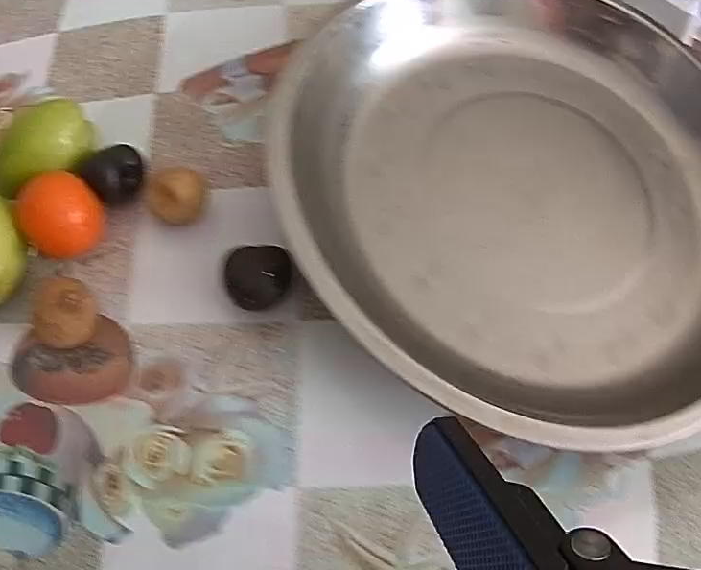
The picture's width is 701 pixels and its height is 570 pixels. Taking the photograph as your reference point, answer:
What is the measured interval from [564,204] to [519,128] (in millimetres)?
44

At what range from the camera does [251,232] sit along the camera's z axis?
23.6 centimetres

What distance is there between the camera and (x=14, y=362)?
20.5 cm

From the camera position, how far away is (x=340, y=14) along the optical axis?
250 mm

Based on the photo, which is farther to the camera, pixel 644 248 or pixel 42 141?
pixel 644 248

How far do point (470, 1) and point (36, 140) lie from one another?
0.735 feet

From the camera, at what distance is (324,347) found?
0.707 feet

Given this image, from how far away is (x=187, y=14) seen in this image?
0.969ft

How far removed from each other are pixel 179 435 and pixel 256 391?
3.2cm

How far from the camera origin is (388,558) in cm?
18.2

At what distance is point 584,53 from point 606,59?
1.3 cm

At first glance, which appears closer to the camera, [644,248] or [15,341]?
[15,341]

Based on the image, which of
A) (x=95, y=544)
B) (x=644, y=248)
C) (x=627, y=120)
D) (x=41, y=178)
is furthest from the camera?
(x=627, y=120)

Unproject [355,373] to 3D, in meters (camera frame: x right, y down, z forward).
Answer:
(0.002, 0.032, 0.212)

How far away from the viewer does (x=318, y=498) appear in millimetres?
191

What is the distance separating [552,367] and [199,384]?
0.434 feet

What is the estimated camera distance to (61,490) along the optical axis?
7.22 inches

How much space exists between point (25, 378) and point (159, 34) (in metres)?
0.198

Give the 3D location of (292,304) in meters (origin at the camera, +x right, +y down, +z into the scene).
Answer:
(-0.022, 0.007, 0.223)

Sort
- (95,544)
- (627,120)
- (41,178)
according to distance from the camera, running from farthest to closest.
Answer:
(627,120), (41,178), (95,544)

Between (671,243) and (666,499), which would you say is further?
(671,243)

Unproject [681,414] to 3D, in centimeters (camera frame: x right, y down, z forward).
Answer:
(11.5, 4.2, 17.3)

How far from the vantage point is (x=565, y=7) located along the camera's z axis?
27.6 cm
